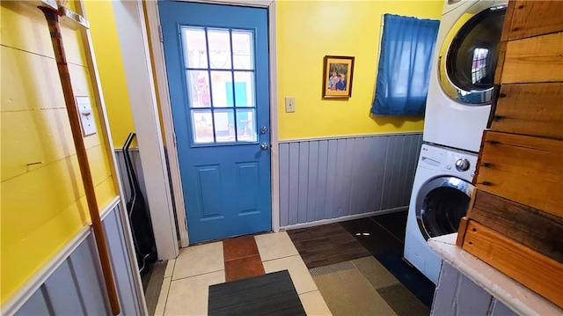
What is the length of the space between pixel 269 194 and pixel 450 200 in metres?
1.38

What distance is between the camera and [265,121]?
1.93 m

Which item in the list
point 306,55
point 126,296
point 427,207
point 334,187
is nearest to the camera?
point 126,296

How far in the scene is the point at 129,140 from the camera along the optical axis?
5.44ft

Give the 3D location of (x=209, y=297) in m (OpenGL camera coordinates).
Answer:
(-0.48, -0.93, -1.51)

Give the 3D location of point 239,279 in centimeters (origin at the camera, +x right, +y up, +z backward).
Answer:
(-30, -89, -166)

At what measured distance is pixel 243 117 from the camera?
1.89 m

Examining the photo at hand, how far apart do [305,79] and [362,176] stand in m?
1.15

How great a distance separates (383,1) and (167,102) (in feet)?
6.45

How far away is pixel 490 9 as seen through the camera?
1077 mm

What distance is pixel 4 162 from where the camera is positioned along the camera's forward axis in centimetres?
52

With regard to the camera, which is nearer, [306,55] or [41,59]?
[41,59]

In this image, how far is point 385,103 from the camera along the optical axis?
2.16 m

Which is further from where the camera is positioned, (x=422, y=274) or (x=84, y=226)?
(x=422, y=274)

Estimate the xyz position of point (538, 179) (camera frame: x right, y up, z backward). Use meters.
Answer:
(0.50, -0.04, -0.44)

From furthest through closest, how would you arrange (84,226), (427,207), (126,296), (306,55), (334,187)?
1. (334,187)
2. (306,55)
3. (427,207)
4. (126,296)
5. (84,226)

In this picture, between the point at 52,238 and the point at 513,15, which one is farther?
the point at 52,238

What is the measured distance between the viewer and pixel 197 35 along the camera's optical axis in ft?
5.44

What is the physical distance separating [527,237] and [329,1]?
6.49ft

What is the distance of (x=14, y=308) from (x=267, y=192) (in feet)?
5.51

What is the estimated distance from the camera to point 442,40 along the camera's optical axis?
130 centimetres

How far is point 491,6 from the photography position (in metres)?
1.07

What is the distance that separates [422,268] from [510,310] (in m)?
1.31
